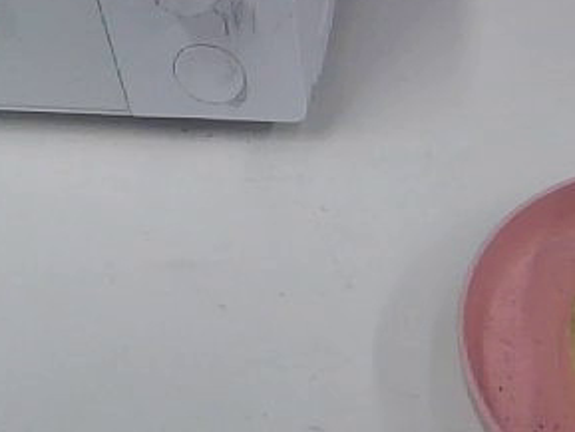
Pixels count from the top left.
**How far away does the pink plate at pixel (536, 413) sit from the point where this was shot?
Options: 420 mm | 212 mm**
420 mm

**Could you tell me the width of the round button at pixel (209, 72)?
Options: 58 mm | 35 mm | 96 mm | 21 mm**
35 mm

**Along the viewing direction, how far away is the round button at pixel (209, 72)?
Options: 498 mm | 109 mm | 232 mm**
498 mm

